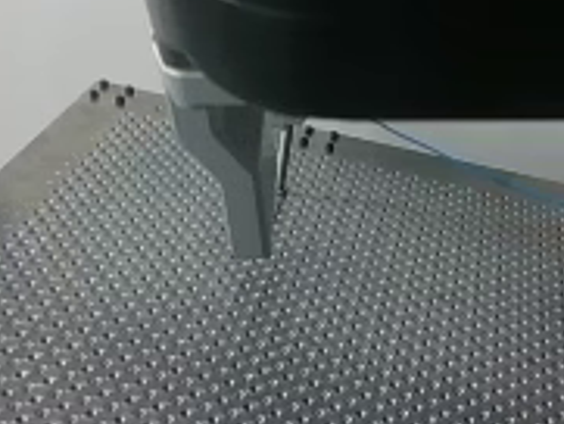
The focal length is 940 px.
### At what distance from the camera does point (207, 241) appear in centimetres? Round it. Don't use digits.
Eighty-six centimetres

### Quick one: point (157, 394) nearer the lens than point (7, 216)?
Yep

### What's the camera depth reading for point (300, 360) in centimetres? Round it. Don't use digits.
Seventy-three centimetres

### Of point (356, 151) and point (294, 335), which lies nearer to the camera?
Point (294, 335)

